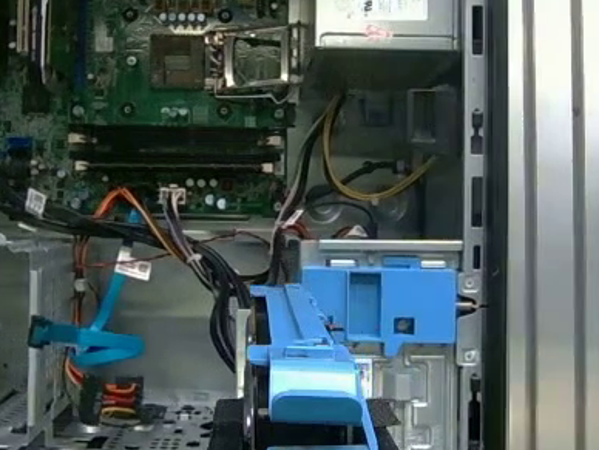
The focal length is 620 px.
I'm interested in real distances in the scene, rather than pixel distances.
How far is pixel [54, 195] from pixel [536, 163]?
15.2 inches

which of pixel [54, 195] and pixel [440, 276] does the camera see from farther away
pixel [54, 195]

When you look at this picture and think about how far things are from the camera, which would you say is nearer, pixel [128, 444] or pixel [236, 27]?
pixel [128, 444]

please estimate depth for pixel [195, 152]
18.1 inches

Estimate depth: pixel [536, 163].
20.0 inches

